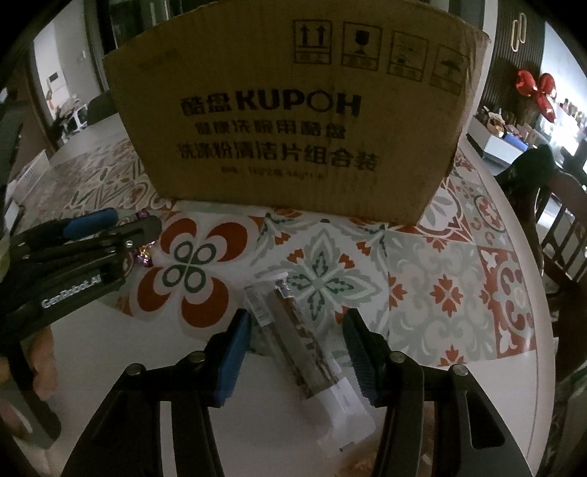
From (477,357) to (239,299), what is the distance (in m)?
0.16

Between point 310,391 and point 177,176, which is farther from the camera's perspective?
point 177,176

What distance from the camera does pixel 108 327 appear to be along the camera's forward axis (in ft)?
0.39

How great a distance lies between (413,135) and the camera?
96mm

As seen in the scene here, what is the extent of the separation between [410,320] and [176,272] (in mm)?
159

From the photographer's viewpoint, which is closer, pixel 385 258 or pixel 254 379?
pixel 254 379

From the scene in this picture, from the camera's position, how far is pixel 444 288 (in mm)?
132

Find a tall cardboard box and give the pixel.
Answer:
(293, 110)

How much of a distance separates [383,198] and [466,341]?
0.374 feet

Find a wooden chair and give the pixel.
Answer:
(561, 235)

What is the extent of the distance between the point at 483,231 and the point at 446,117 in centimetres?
13.7

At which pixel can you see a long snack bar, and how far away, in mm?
(293,337), 116 mm

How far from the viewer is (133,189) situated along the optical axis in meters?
0.20

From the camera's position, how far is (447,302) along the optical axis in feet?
0.42

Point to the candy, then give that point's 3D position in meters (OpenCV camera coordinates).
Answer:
(145, 257), at (-0.114, 0.003, 0.143)

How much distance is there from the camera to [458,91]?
0.07m

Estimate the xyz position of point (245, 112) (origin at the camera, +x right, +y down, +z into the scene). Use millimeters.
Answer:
(-28, -77, 104)

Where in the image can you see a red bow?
(535, 88)

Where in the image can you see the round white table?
[110,348]

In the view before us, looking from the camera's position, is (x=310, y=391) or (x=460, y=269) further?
(x=460, y=269)

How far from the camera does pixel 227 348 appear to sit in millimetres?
83

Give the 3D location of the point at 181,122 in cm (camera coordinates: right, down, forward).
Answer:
(-7.3, -8.2, 11.2)

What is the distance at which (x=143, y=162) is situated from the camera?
14.5 centimetres
